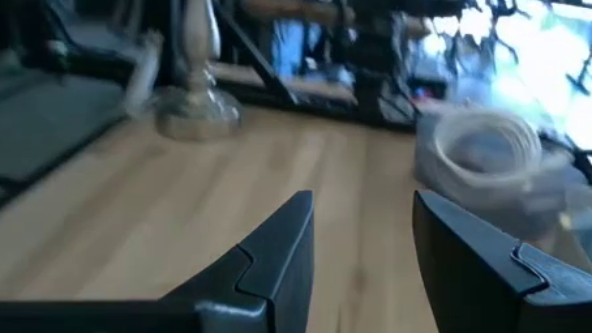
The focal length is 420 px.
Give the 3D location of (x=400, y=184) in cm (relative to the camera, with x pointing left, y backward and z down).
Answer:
(-14.6, -57.9, 2.5)

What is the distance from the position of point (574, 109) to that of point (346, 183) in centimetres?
358.3

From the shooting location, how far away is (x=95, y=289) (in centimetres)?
38.9

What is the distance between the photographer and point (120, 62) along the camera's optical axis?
0.820m

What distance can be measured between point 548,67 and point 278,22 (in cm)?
316.6

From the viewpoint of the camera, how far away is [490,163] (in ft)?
1.920

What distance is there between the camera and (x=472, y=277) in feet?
0.253

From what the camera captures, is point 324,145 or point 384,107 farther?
point 384,107

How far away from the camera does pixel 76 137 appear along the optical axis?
0.613 metres

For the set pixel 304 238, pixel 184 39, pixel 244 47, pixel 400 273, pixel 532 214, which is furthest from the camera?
pixel 244 47

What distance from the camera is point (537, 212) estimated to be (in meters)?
0.472

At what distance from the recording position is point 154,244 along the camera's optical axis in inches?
17.41

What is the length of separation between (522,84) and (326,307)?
12.526 ft

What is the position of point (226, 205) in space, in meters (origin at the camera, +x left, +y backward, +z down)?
(0.080, -0.507, 0.045)

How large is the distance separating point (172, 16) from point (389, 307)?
22.43 inches

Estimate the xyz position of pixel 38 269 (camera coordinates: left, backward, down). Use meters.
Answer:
(0.229, -0.403, 0.091)

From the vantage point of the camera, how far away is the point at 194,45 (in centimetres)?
60.0

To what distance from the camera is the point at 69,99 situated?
0.721m

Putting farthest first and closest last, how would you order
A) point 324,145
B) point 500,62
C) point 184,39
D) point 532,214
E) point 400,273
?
point 500,62 > point 324,145 > point 184,39 > point 532,214 > point 400,273

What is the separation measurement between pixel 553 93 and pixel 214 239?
12.822 ft

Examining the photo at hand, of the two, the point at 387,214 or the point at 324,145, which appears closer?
the point at 387,214

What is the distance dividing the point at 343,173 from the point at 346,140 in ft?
0.328

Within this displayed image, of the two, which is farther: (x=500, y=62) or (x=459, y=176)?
(x=500, y=62)
